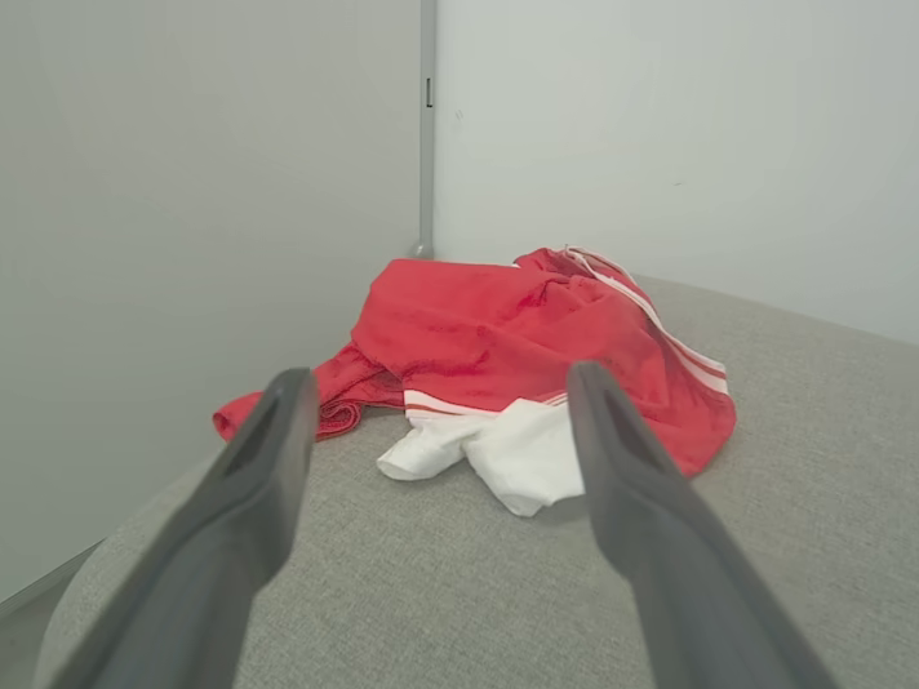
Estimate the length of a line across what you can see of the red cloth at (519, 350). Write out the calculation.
Physical size ≈ 21.5 cm
Endpoints: (351, 333), (725, 371)
Size in the image = √((725 − 351)² + (371 − 333)²) = 376 px
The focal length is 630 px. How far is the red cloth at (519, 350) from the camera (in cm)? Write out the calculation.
Depth = focal length × physical size / size in the image = 630 × 21.5 / 376 = 36.0 cm
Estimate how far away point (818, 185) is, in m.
0.629
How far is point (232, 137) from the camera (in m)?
0.611
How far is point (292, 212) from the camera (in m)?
0.699
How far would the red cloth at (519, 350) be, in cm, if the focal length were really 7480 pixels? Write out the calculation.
Depth = focal length × physical size / size in the image = 7480 × 21.5 / 376 = 427.7 cm
